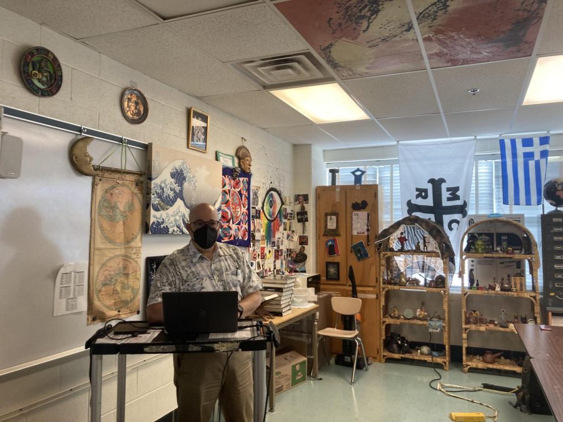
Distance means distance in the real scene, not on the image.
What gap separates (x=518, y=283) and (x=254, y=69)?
370cm

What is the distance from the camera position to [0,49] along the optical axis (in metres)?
2.13

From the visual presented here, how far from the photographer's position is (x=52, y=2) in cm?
209

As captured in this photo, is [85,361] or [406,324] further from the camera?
[406,324]

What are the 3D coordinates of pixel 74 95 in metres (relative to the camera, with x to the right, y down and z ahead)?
(-1.24, -0.69, 2.53)

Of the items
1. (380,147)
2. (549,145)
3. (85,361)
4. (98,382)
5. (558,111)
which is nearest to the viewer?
(98,382)

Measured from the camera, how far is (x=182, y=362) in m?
2.30

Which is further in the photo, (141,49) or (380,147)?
(380,147)

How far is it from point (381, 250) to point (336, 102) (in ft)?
6.68

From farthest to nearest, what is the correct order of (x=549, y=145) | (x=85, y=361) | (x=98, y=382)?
(x=549, y=145)
(x=85, y=361)
(x=98, y=382)

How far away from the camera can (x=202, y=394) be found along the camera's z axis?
228 cm

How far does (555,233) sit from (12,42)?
501cm

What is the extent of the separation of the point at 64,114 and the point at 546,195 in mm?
4734

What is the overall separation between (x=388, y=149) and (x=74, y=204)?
433 centimetres

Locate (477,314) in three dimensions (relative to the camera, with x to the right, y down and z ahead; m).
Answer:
(2.23, 1.17, 4.82)

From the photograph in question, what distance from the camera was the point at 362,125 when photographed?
463 cm

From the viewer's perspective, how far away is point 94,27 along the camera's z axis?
2355 millimetres

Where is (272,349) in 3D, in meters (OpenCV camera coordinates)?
(-0.06, 0.92, 2.80)

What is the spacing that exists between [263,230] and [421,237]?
193 cm

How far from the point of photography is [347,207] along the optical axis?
543cm

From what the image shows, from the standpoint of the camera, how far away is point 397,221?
18.1 feet

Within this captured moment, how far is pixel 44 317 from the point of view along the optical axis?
2348 mm
